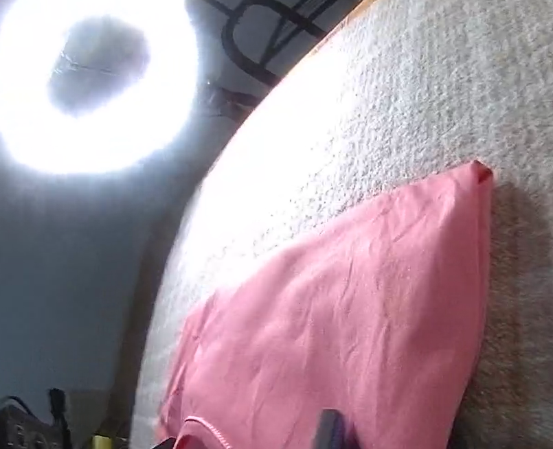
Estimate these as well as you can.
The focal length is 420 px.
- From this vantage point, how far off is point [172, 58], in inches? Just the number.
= 18.6
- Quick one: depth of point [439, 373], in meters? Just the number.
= 0.096
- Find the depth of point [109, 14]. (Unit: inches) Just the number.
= 16.3
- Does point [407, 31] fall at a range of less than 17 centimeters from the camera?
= No.
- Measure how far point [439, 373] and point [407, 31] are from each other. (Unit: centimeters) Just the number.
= 20.9
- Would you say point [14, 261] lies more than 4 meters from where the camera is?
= No.
